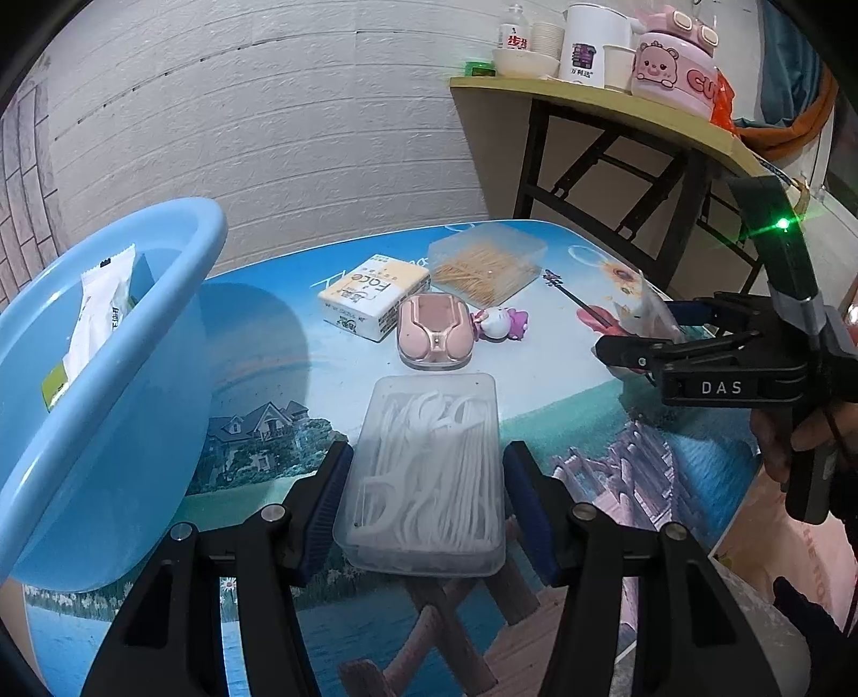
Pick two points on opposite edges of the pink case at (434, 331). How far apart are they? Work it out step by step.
Actual size ~ 4.0 cm
Endpoints: (397, 331), (474, 331)
Size in pixels = 474 - 397 = 77 px
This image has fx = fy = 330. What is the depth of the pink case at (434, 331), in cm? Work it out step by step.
Distance = focal length * actual size / size in pixels = 330 * 4.0 / 77 = 17.1 cm
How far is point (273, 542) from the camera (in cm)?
6.4
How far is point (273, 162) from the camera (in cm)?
51.2
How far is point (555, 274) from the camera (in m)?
0.273
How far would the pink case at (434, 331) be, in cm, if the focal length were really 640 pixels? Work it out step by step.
Distance = focal length * actual size / size in pixels = 640 * 4.0 / 77 = 33.2 cm
